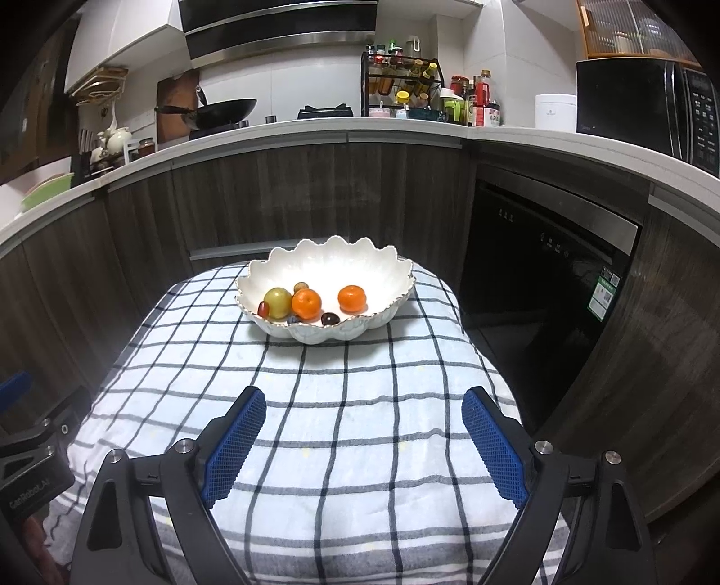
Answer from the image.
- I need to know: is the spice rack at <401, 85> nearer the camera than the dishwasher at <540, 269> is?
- Nope
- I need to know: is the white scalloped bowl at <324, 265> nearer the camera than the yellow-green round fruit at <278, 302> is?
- Nope
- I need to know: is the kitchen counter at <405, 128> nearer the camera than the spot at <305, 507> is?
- Nope
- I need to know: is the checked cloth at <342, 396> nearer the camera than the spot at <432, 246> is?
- Yep
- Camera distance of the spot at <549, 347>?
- 50 cm from the camera.
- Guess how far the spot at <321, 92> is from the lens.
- 100 cm, roughly.
